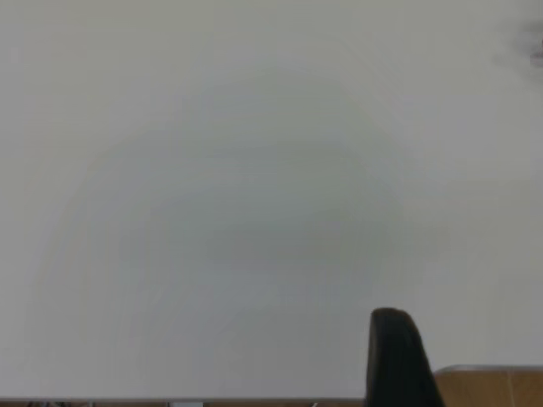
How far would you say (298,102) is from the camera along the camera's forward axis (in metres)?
0.571

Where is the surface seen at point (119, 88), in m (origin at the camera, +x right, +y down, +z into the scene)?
(-0.144, -0.110, 0.583)

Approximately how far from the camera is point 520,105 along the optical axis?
1.840ft

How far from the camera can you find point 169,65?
1.948 feet

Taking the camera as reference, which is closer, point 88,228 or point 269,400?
point 269,400

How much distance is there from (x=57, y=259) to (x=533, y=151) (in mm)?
420

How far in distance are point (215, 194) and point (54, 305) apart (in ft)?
0.517

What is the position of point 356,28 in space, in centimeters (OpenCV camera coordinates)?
(8.5, -17.6, 60.9)

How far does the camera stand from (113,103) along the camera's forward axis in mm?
575

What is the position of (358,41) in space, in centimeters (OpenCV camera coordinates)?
(8.6, -16.0, 60.1)

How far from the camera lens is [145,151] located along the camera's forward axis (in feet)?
1.805

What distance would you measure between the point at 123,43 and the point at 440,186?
336 mm

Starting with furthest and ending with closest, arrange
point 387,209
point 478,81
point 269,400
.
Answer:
point 478,81 > point 387,209 > point 269,400

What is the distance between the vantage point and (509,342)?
46.2 centimetres

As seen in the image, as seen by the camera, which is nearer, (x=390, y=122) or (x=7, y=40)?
(x=390, y=122)

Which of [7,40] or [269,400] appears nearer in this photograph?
[269,400]

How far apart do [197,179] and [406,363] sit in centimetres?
44.7

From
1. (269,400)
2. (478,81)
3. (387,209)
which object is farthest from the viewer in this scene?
(478,81)

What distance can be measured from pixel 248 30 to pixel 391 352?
0.548 meters

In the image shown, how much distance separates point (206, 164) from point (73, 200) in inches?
4.63

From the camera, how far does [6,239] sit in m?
0.514

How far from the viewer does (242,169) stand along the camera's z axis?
0.539 m

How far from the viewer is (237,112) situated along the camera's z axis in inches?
22.33
